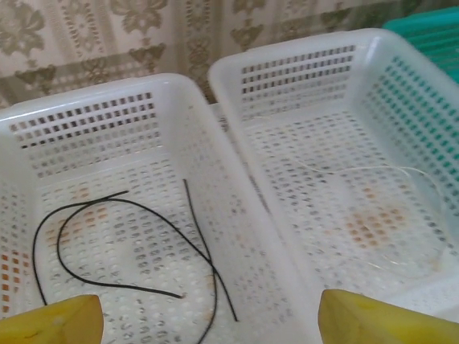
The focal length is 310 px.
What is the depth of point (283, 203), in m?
0.39
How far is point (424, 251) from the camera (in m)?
0.35
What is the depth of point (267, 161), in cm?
42.6
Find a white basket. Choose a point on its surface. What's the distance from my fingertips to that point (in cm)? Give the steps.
Where the fingertips would meet: at (210, 308), depth: about 9.4 cm
White basket: at (340, 100), depth: about 47.2 cm
Ahead = object depth - fingertip depth = 47.2 - 9.4 = 37.8 cm
Right of the fingertips: about 20.4 cm
Down from the fingertips: about -17.5 cm
Total distance = sqrt(ahead^2 + right^2 + down^2) = sqrt(37.8^2 + 20.4^2 + (-17.5)^2) = 46.4 cm
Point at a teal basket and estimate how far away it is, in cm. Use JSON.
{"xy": [431, 31], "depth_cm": 45.5}
